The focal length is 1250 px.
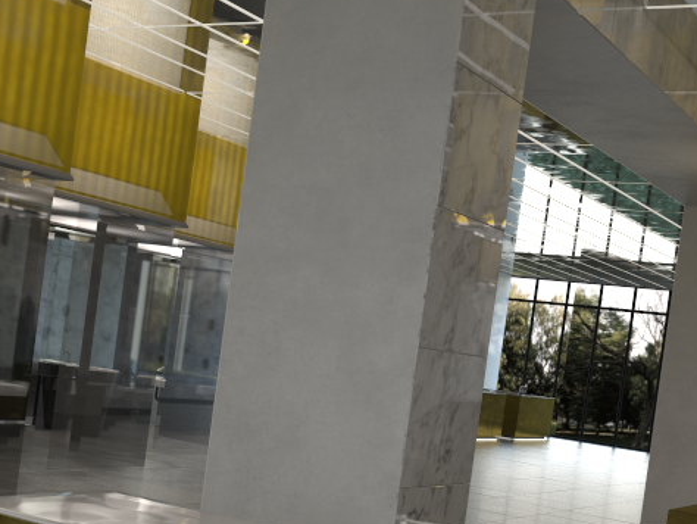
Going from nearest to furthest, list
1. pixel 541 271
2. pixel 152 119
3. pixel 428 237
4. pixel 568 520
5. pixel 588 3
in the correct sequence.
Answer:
pixel 428 237 → pixel 588 3 → pixel 152 119 → pixel 568 520 → pixel 541 271

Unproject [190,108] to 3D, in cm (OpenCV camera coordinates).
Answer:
(-249, -241, 1981)

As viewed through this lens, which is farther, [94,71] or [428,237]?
[94,71]

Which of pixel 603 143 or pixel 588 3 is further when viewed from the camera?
pixel 603 143

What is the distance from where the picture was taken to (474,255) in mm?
9738

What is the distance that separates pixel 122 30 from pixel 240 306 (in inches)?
287

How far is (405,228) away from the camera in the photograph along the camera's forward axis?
9130 mm

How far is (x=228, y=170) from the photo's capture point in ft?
78.3

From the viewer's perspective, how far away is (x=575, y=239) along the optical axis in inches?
1350

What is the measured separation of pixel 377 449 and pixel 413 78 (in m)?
2.65

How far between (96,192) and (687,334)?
1021 cm

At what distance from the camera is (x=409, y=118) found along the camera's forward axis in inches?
363

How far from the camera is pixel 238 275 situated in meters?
9.69

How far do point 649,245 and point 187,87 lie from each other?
1773 cm

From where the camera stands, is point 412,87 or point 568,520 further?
point 568,520

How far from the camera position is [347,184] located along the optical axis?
937 centimetres

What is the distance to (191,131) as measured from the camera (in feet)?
65.3

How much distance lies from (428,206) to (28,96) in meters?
6.74

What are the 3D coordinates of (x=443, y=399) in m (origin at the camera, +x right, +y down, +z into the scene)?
(0.68, 1.02, 9.47)

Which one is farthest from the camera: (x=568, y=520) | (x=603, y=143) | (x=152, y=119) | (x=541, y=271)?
(x=541, y=271)

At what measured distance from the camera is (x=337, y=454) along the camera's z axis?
30.0 ft

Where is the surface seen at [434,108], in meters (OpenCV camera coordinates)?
(0.58, -1.07, 9.15)

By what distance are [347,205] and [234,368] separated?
4.98 feet
